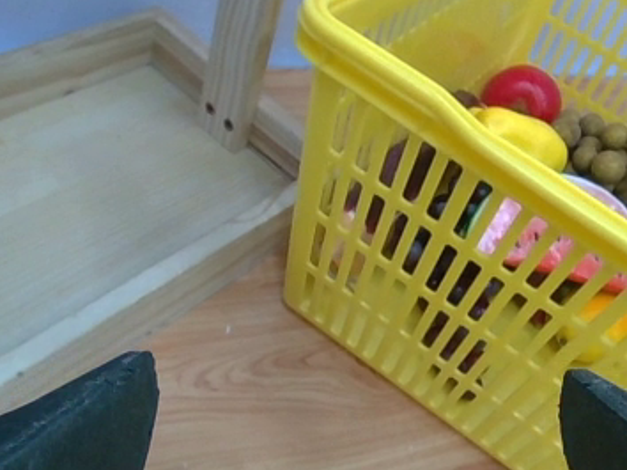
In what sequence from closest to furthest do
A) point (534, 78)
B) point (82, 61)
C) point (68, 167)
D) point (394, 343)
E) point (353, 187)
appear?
point (353, 187) → point (394, 343) → point (68, 167) → point (82, 61) → point (534, 78)

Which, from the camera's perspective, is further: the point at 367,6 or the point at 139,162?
the point at 139,162

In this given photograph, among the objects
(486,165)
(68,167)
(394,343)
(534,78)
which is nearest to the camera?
(486,165)

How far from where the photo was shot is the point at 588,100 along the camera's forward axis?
680 mm

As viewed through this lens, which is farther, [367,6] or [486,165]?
[367,6]

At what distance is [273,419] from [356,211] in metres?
0.153

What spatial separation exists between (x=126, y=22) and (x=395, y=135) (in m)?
0.344

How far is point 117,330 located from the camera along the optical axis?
1.404 feet

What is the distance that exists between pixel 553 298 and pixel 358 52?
0.166 metres

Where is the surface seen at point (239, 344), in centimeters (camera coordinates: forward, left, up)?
(47.9, 5.0, -7.6)

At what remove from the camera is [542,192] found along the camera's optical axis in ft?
0.947

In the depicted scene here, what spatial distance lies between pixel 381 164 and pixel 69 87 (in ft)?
1.096

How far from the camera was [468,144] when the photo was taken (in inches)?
11.89

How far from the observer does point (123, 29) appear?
602 mm

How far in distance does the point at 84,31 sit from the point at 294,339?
0.307 m

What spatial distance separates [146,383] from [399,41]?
0.334 meters

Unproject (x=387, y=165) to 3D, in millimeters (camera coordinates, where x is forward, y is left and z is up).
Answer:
(392, -42, 38)

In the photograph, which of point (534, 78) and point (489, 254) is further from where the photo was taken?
point (534, 78)

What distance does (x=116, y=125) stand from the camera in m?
0.586

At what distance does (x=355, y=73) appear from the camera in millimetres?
328

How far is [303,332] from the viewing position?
1.637ft

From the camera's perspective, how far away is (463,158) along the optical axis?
312mm

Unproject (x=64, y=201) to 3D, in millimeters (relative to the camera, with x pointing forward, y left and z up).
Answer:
(520, 181, 24)
